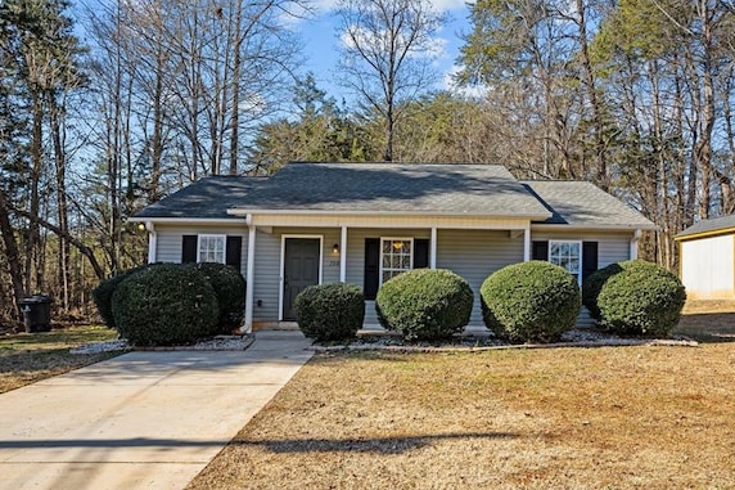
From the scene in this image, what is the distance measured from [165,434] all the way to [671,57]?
22.8 meters

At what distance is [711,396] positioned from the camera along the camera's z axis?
568 centimetres

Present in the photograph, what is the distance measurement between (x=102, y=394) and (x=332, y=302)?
3.96m

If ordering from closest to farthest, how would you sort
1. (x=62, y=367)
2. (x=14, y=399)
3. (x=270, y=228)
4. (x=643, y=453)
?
(x=643, y=453)
(x=14, y=399)
(x=62, y=367)
(x=270, y=228)

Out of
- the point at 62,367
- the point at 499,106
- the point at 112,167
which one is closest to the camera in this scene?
the point at 62,367

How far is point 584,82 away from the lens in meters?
20.9

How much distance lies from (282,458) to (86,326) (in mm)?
12064

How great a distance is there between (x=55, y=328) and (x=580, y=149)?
19661 millimetres

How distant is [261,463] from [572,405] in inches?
126

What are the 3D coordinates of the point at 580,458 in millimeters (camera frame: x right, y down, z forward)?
(1564, 1566, 3908)

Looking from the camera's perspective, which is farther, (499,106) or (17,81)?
(499,106)

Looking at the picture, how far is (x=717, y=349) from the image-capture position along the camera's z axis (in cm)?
861

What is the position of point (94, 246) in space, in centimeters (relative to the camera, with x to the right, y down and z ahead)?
(-980, 4, 1945)

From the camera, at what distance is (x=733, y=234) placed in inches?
575

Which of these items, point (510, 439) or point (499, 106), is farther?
point (499, 106)

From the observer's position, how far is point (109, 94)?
1745 centimetres

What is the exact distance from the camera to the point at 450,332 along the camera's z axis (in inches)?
362

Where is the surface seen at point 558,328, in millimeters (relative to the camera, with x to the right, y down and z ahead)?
(3201, 1398, 8901)

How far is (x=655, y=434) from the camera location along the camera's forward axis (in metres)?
4.44

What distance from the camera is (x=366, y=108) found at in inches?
932

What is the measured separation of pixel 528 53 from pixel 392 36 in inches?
223

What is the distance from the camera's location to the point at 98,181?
17383mm

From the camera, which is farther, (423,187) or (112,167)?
(112,167)
